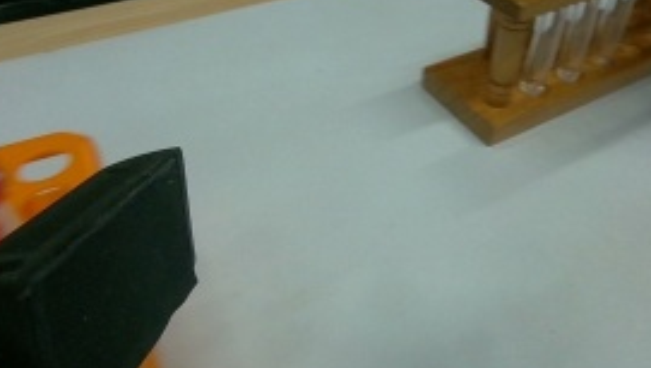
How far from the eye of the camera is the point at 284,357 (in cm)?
20.7

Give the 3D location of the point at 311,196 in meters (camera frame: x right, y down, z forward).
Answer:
(-0.006, 0.006, 0.266)

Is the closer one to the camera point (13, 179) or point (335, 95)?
point (13, 179)

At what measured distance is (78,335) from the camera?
0.067m

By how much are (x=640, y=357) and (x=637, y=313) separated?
0.065 ft

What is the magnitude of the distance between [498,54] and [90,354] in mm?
246

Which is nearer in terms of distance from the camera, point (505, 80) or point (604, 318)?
point (604, 318)

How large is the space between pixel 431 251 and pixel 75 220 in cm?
18.6

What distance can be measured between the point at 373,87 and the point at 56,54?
0.707 ft

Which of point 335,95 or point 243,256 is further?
point 335,95

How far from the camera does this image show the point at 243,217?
25.9 centimetres

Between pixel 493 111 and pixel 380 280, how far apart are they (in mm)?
120

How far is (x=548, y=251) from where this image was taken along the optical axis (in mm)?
232

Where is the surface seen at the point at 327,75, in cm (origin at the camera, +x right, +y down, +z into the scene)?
(0.2, -7.0, 33.9)

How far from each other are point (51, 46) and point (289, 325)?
0.315 m

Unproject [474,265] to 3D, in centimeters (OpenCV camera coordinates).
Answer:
(6.7, 3.7, 23.0)

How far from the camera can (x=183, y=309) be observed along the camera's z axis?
8.86 inches

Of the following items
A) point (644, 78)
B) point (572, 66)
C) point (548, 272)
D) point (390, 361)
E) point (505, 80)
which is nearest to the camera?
point (390, 361)

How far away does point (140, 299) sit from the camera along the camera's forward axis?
3.10 inches

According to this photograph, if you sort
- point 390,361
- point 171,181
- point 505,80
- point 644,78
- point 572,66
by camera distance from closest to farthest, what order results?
point 171,181
point 390,361
point 505,80
point 572,66
point 644,78

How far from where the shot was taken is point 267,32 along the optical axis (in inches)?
14.99

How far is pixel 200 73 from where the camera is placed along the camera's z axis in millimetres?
347

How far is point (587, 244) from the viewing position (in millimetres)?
233
